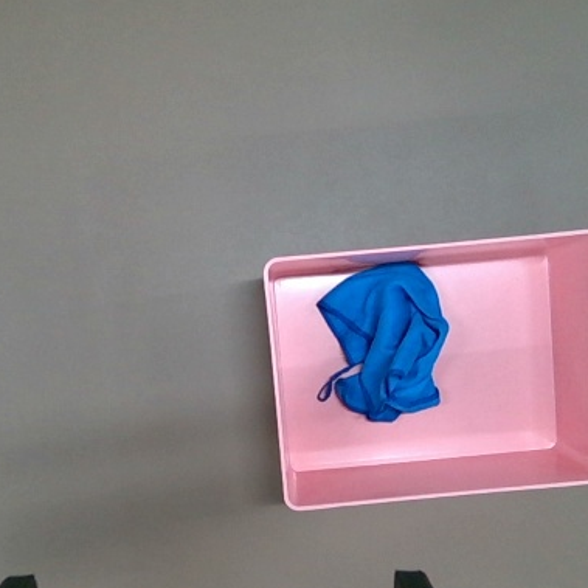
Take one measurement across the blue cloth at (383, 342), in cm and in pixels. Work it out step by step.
Real size: about 16.2 cm
Opposite edges: (383, 266), (383, 421)
Size in the image = 421 - 266 = 155 px
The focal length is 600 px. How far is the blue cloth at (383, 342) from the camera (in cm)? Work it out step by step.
Distance = focal length * real size / size in the image = 600 * 16.2 / 155 = 62.7 cm
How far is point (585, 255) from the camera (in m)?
0.580
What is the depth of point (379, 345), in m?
0.619
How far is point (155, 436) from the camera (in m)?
0.671
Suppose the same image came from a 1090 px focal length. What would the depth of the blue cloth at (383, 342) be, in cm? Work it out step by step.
Distance = focal length * real size / size in the image = 1090 * 16.2 / 155 = 113.9 cm
